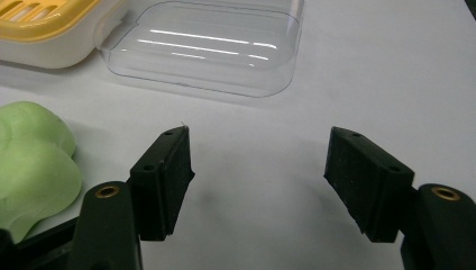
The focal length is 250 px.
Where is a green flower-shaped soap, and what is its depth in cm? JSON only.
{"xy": [40, 176], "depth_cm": 9.2}
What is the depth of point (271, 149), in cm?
13.0
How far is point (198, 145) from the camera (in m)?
0.133
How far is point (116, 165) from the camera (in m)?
0.127
